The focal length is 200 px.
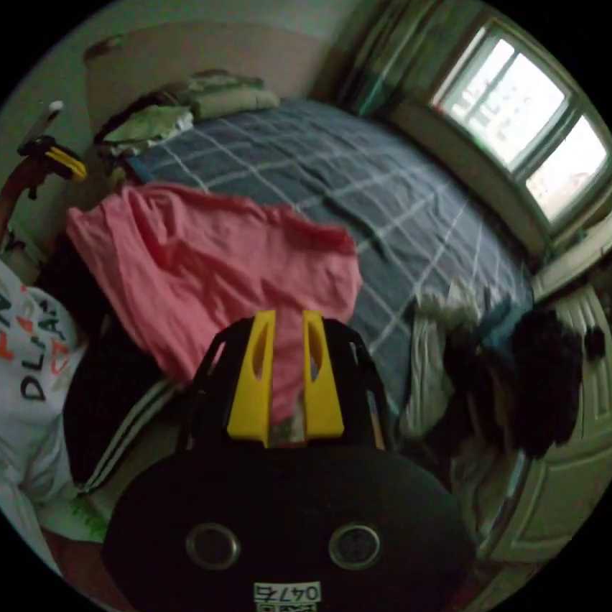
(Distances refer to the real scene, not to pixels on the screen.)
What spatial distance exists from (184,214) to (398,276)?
1.776ft

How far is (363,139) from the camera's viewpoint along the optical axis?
0.896 m

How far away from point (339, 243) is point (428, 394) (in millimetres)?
393

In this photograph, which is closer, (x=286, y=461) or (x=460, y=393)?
(x=286, y=461)

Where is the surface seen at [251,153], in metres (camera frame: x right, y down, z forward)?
(-0.171, -0.499, 0.537)

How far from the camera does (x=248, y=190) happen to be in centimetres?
45.6

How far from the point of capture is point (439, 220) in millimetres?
766

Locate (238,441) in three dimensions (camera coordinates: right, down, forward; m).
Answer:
(-0.022, 0.044, 0.055)

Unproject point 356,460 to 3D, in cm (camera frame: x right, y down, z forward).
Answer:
(1.4, 4.2, 4.5)

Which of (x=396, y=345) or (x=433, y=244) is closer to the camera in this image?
(x=396, y=345)

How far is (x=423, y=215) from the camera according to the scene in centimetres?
72.0

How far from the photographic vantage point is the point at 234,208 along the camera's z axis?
40.7 centimetres

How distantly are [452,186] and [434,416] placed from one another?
5.090 feet

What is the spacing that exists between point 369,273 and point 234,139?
2.183 ft

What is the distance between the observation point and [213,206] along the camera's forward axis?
0.390 meters

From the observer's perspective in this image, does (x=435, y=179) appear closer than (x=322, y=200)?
No

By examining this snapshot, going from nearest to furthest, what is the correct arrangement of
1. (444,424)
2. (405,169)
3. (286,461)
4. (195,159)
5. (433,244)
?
(286,461) → (444,424) → (195,159) → (433,244) → (405,169)

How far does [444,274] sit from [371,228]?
0.310 metres

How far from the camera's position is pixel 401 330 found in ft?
1.449

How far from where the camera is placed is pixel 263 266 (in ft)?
1.251

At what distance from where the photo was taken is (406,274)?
0.527m

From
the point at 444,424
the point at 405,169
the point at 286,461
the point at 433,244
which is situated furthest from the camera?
the point at 405,169
